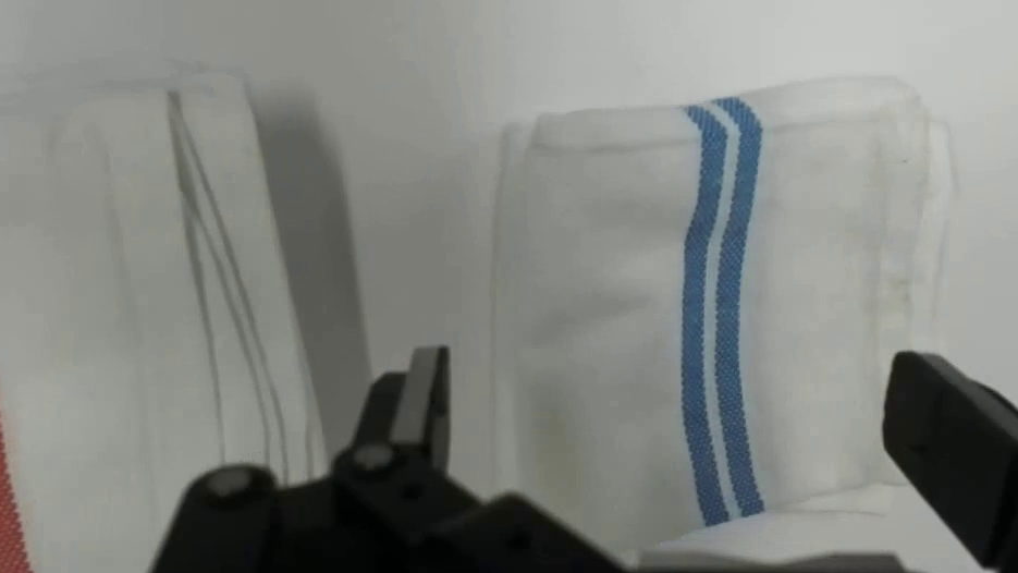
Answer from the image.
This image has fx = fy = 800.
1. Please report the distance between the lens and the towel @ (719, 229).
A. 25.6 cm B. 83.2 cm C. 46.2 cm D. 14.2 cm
A. 25.6 cm
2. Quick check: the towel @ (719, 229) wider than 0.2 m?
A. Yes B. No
B. No
